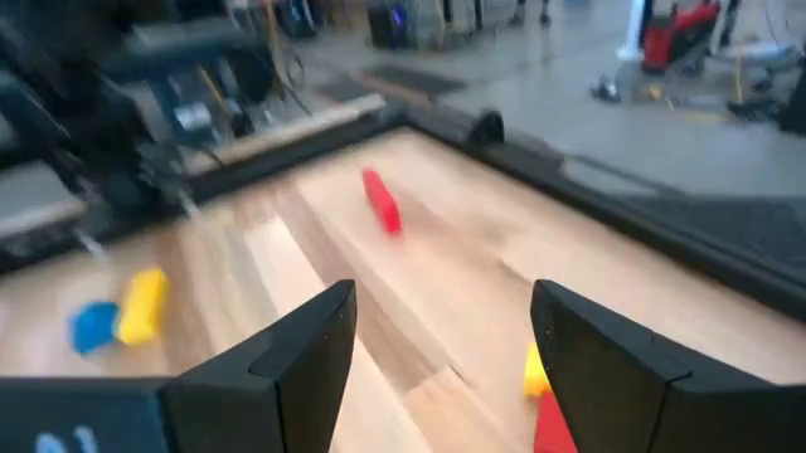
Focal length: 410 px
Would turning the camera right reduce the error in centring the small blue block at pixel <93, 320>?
No.

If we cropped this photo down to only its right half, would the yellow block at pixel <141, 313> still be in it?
No.

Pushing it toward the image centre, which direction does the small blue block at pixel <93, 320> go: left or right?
Right.

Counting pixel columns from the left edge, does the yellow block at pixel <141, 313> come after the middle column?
No.

